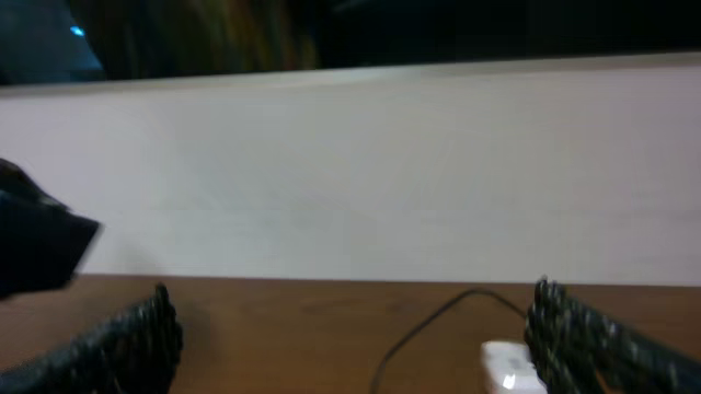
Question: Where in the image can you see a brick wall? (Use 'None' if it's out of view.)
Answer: None

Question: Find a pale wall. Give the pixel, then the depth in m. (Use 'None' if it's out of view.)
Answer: (351, 175), 0.622 metres

